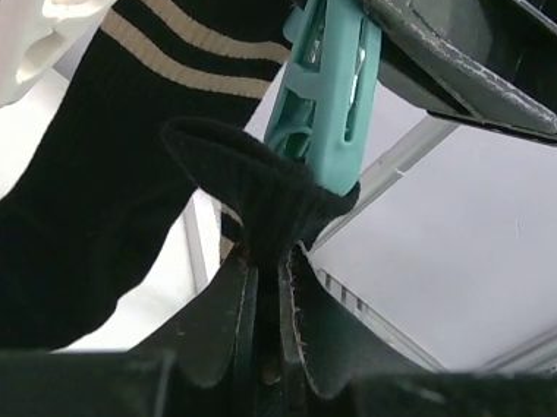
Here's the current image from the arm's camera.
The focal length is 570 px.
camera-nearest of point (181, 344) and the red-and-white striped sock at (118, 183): Red-and-white striped sock not found.
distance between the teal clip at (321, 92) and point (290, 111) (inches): 0.5
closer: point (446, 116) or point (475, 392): point (475, 392)
